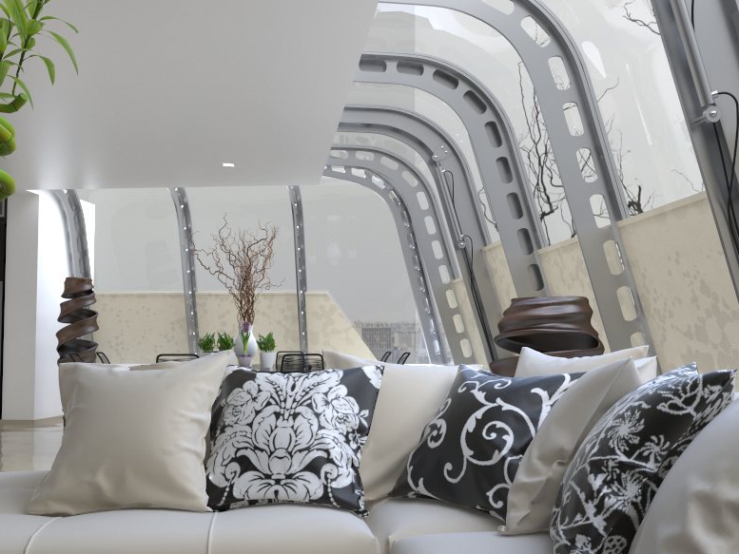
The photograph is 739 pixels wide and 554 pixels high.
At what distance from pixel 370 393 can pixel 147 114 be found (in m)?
5.02

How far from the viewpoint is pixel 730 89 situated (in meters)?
3.55

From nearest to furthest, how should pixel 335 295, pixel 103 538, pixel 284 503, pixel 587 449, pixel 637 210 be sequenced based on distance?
pixel 587 449 → pixel 103 538 → pixel 284 503 → pixel 637 210 → pixel 335 295

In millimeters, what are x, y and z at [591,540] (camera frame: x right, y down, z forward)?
(448, 532, 1671)

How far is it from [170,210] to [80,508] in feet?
30.8

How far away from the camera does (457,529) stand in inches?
92.0

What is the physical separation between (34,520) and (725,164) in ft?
9.86

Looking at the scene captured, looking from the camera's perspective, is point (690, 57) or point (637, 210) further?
point (637, 210)

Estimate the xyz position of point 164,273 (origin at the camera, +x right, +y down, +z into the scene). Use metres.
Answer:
(-2.85, -0.05, 11.89)

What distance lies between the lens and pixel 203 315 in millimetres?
11866

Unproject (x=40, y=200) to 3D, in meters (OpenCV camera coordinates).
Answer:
(-4.18, -0.96, 10.98)

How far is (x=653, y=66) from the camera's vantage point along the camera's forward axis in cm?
435

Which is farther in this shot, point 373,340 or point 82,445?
point 373,340

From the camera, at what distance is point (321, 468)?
101 inches

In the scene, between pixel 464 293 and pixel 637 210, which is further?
pixel 464 293

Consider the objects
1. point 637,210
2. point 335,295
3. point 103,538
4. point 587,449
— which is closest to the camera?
point 587,449

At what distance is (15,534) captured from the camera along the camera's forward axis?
7.43 feet

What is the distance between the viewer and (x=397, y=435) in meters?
2.78

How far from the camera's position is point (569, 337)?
15.1ft

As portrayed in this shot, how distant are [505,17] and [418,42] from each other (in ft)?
4.21

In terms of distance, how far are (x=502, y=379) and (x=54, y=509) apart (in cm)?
142

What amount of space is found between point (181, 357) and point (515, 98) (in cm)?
729

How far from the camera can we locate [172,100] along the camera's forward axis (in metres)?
6.72
